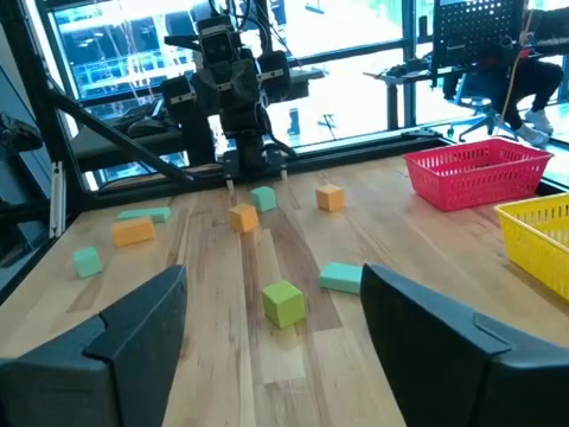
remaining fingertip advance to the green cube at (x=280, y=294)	22.0 cm.
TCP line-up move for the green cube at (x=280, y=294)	Right: 2.5 cm, down: 14.3 cm.
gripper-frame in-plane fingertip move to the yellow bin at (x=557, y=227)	Right: 31.5 cm, down: 9.4 cm.
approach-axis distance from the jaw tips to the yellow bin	27.0 cm.
